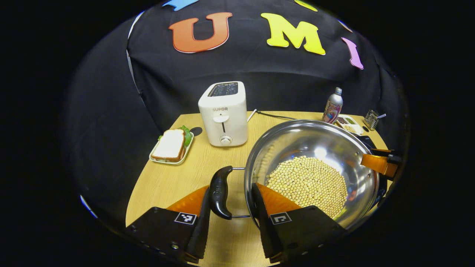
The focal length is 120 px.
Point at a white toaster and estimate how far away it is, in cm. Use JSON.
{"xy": [221, 103], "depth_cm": 25.8}
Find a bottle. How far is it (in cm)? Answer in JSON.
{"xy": [334, 106], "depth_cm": 29.7}
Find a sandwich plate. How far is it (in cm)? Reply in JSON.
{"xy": [187, 147], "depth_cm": 34.2}
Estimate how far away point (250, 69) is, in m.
0.47
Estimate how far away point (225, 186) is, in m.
0.13
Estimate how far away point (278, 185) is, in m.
0.18
